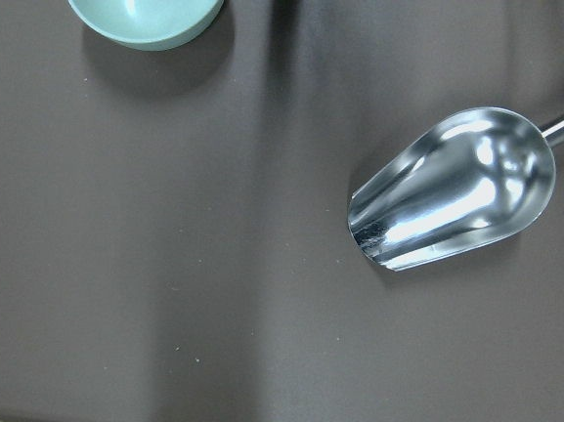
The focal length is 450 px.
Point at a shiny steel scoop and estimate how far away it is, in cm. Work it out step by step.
Pixel: (473, 181)
Edges: (439, 123), (480, 245)
Size in the image = √((480 − 439)² + (245 − 123)²) = 129 px
Physical size ≈ 9.9 cm
Depth = focal length × physical size ÷ size in the image = 450 × 9.9 ÷ 129 = 34.5 cm
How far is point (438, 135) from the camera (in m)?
0.345
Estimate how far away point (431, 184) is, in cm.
35.1
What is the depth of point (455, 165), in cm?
34.8
